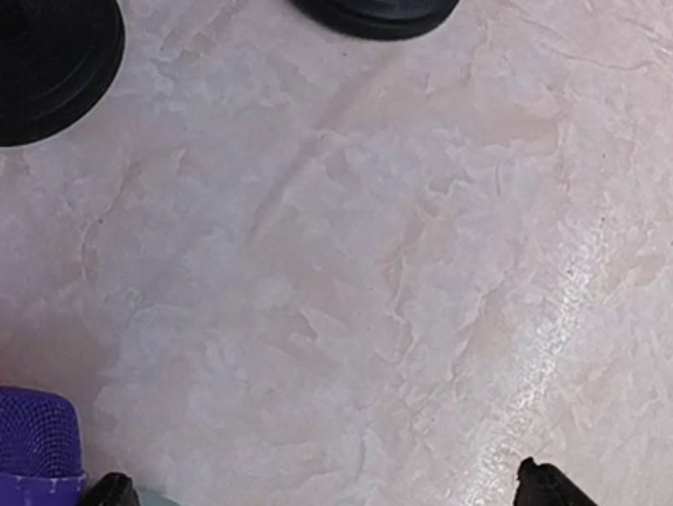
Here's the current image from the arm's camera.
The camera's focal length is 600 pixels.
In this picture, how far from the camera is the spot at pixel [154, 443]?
23.7 cm
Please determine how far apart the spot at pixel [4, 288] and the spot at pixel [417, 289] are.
18.7 cm
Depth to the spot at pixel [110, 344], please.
24.4 cm
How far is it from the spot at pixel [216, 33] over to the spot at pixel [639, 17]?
28.2 cm
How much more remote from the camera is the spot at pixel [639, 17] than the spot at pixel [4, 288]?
11.5 cm
